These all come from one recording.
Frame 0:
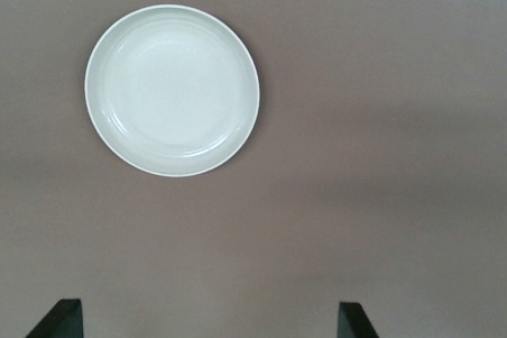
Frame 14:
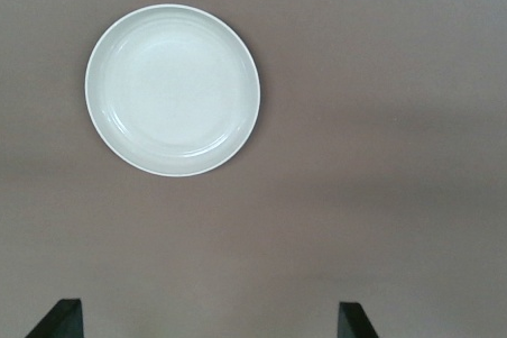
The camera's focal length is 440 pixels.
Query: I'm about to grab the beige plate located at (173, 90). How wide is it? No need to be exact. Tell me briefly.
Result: Edge to edge, the beige plate located at (173, 90) spans 20 cm.
